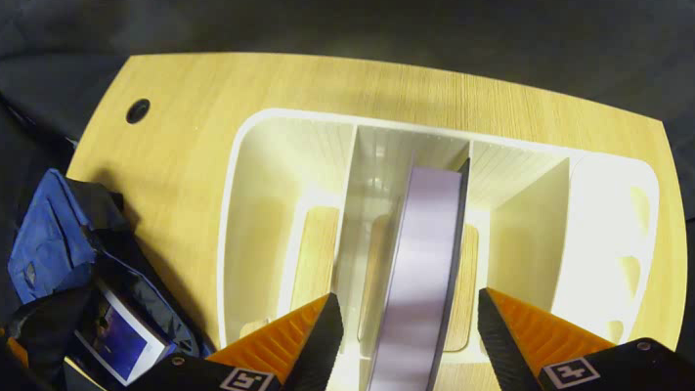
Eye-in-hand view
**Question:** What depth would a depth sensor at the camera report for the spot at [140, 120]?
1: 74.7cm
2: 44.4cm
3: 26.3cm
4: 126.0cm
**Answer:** 2

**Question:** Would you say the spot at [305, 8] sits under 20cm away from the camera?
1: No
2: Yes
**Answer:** 1

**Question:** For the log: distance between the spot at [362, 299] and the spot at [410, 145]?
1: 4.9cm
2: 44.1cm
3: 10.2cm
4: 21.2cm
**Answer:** 4

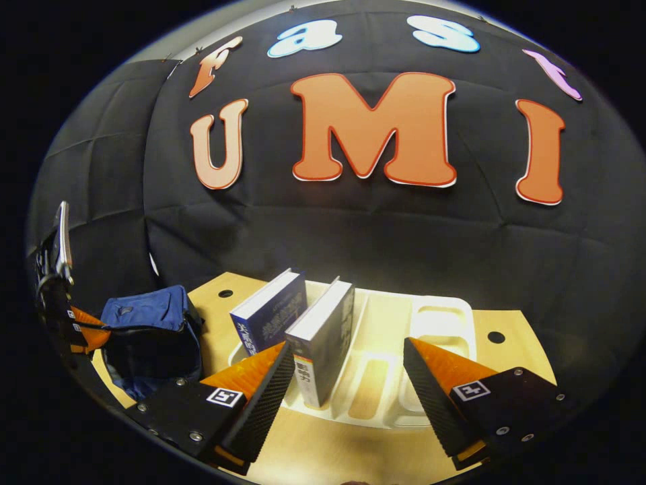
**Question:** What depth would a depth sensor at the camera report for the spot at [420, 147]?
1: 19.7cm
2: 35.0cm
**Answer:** 2

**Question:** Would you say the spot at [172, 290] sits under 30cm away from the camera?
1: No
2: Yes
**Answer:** 1

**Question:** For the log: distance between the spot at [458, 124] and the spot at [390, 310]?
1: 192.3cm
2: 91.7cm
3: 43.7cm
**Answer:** 3

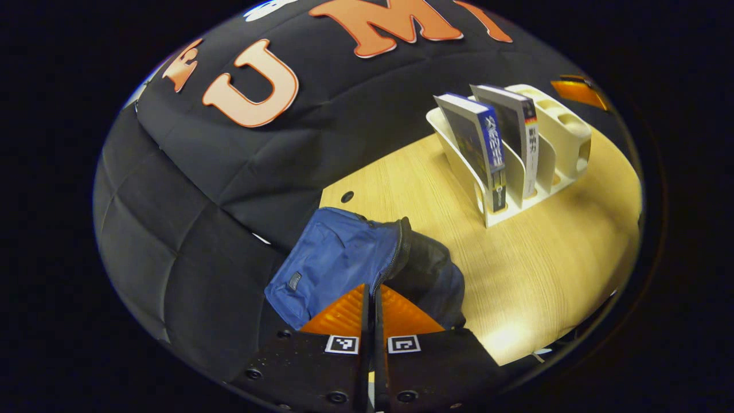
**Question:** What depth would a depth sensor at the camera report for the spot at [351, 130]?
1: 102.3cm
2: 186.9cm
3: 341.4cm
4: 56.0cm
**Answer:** 4

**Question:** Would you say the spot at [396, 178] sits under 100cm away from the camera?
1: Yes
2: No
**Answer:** 1

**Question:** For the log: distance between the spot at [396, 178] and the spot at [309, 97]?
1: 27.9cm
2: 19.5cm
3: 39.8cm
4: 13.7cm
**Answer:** 3

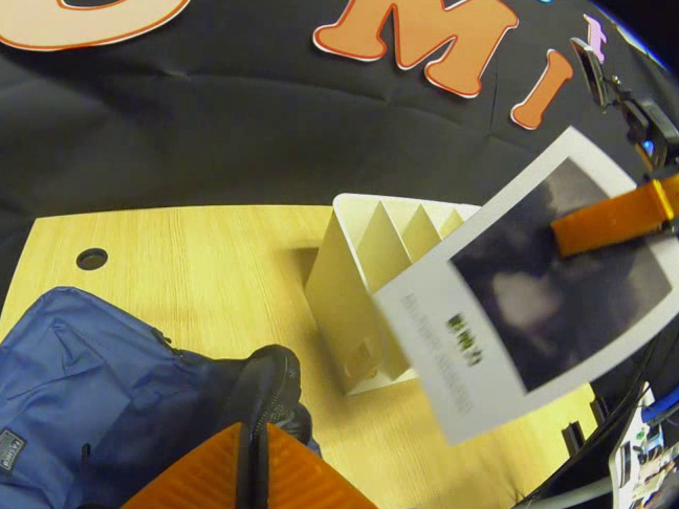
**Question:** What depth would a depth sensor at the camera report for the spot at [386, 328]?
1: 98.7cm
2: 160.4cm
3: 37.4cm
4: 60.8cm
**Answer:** 3

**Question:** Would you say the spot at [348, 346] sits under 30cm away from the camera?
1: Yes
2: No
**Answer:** 2

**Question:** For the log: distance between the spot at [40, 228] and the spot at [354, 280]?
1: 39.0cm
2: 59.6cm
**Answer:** 2

